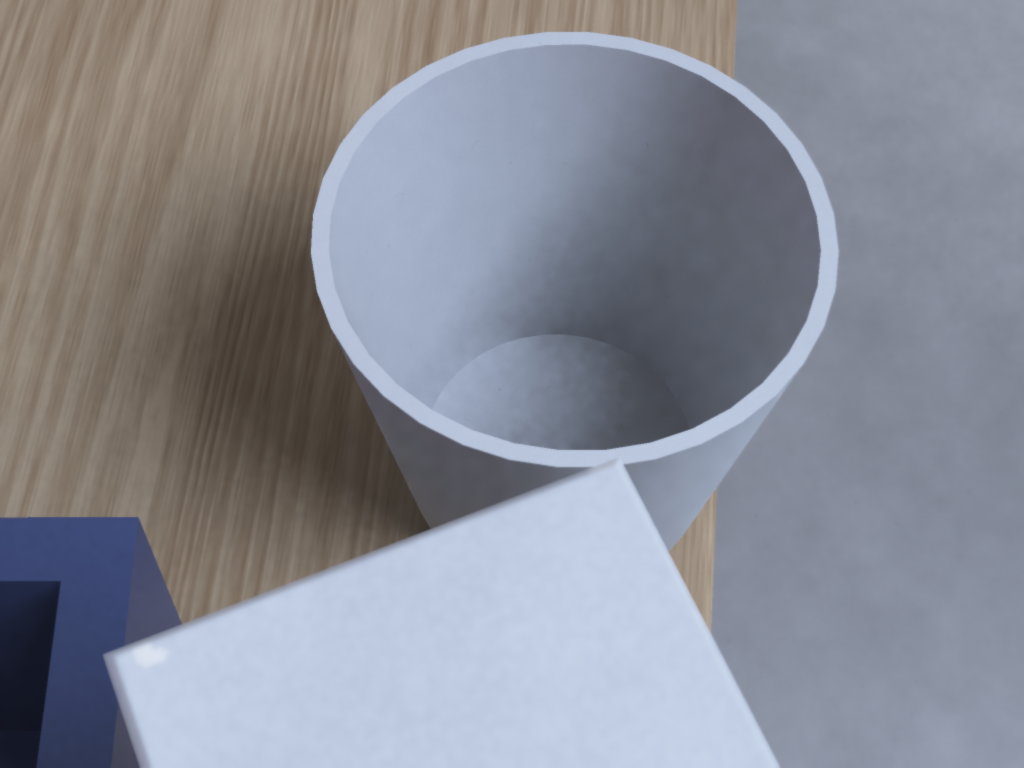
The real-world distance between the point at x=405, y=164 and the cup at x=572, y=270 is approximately 0.056 metres.
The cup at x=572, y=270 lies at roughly 0.358 metres from the camera.
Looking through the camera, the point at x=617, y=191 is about 0.338 metres away.
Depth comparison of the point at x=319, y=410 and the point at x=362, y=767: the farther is the point at x=319, y=410.
